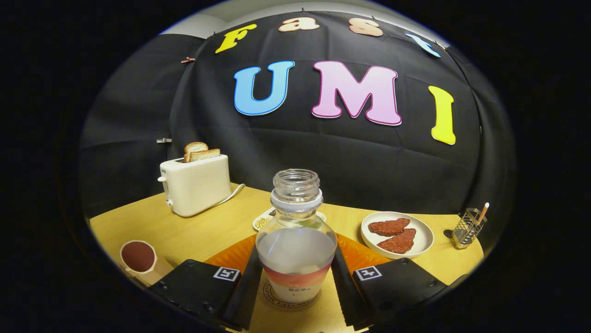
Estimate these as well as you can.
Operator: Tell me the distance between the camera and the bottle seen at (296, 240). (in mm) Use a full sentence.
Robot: Measured from the camera, the bottle seen at (296, 240) is 88 millimeters away.
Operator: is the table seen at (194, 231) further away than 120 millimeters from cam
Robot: yes
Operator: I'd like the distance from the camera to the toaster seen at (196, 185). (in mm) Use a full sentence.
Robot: The distance between the lens and the toaster seen at (196, 185) is 324 millimeters.
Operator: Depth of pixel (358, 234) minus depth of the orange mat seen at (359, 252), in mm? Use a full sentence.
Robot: Along the optical axis, pixel (358, 234) is offset behind the orange mat seen at (359, 252) by 212 millimeters.
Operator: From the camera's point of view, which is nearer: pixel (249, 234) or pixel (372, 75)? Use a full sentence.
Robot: Of pixel (372, 75) and pixel (249, 234), the one nearer the lens is pixel (249, 234).
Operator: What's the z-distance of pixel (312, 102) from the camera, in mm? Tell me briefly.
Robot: The camera is separated from pixel (312, 102) by 500 millimeters.
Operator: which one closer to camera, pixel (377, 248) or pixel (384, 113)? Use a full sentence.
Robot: Of pixel (377, 248) and pixel (384, 113), the shallower in depth is pixel (377, 248).
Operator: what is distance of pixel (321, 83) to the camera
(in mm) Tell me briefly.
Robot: The distance between the lens and pixel (321, 83) is 474 millimeters.
